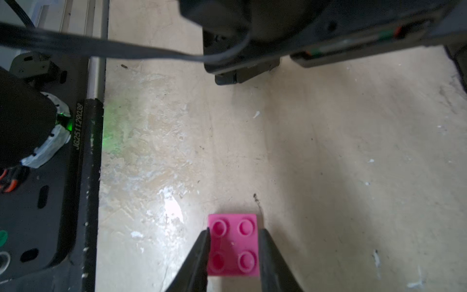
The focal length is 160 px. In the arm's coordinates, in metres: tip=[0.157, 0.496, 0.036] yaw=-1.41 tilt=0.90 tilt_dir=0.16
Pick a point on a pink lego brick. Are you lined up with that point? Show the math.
Pink lego brick: pixel (233, 245)
Spot straight below the gripper: (233, 239)
Gap right in the picture ≈ 0.001 m
Gap up in the picture ≈ -0.003 m
Picture right, in the arm's axes = (cos(yaw), sin(yaw)) = (cos(-1.41), sin(-1.41)) = (0.160, -0.987)
Picture up, in the arm's axes = (-sin(yaw), cos(yaw)) = (0.987, 0.160)
Move = gap right · picture right + gap up · picture up = 0.001 · (0.160, -0.987) + (-0.003) · (0.987, 0.160) = (-0.003, -0.001) m
New position = tip + move = (0.157, 0.496) + (-0.003, -0.001) = (0.154, 0.495) m
Length of the move = √((-0.003)² + (-0.001)²) = 0.003 m
Lined up (within 0.02 m)? 0.003 < 0.02, so yes
